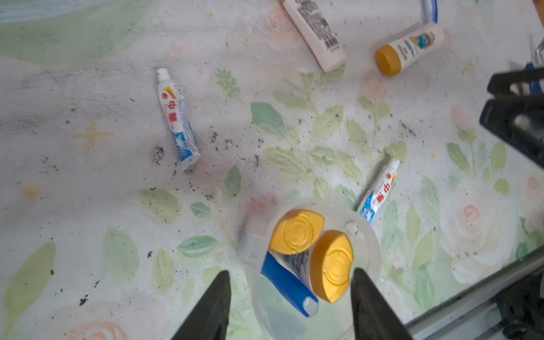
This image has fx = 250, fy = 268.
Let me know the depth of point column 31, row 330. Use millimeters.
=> 233 millimeters
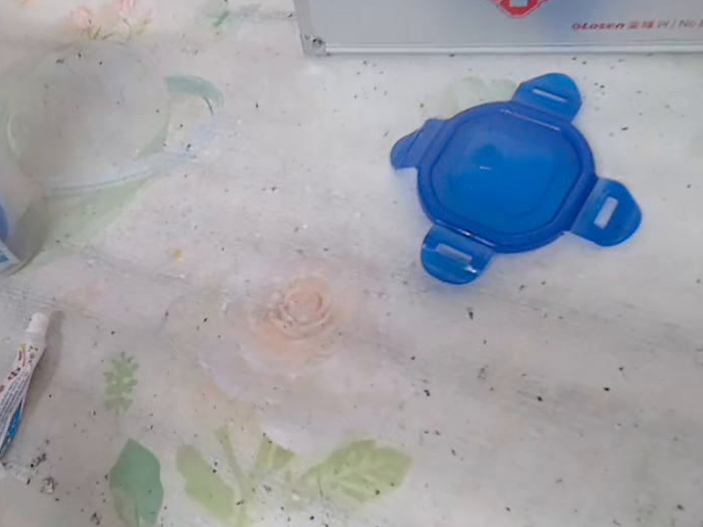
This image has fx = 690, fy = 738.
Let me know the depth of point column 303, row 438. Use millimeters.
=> 353 millimeters
